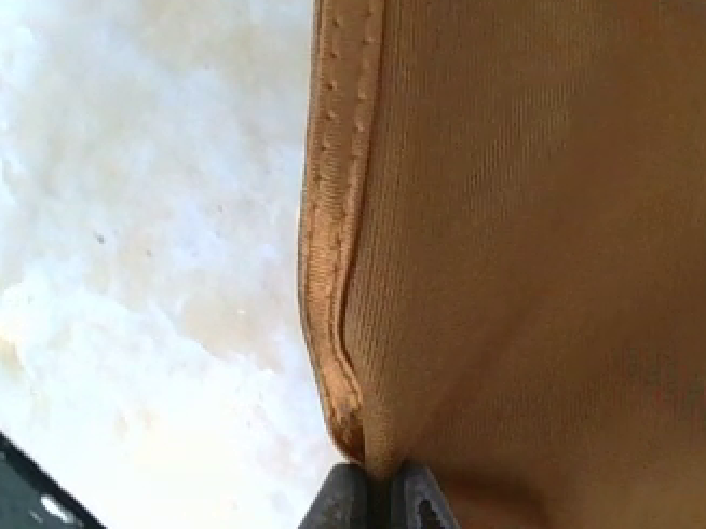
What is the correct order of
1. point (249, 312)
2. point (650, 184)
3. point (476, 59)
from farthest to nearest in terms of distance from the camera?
point (249, 312) > point (650, 184) > point (476, 59)

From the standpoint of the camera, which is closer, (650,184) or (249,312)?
(650,184)

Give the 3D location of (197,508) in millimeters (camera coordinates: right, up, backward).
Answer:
(-41, -65, -248)

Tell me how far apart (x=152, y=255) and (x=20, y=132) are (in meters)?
0.051

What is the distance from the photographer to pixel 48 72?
0.801 ft

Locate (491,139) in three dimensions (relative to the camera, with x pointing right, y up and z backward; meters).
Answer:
(0.020, 0.018, -0.138)

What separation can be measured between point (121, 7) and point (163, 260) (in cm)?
6.0

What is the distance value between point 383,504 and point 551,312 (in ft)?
0.149

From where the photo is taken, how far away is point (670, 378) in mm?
165

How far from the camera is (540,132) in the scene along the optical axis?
145 mm

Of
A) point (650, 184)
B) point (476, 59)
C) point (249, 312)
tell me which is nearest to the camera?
point (476, 59)

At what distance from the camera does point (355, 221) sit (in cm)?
12.6

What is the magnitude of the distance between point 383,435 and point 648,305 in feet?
0.188

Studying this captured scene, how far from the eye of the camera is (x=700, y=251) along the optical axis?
0.531 feet

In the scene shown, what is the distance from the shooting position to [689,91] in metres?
0.158

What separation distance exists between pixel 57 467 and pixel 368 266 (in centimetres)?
18.0

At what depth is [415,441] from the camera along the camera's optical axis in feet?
0.460

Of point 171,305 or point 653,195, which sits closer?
point 653,195

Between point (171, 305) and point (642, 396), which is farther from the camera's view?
point (171, 305)

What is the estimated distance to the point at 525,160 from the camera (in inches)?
5.61

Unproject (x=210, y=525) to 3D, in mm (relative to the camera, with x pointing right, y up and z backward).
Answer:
(-38, -70, -247)

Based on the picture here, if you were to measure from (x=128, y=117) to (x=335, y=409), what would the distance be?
0.403 ft

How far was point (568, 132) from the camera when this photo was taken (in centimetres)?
14.8
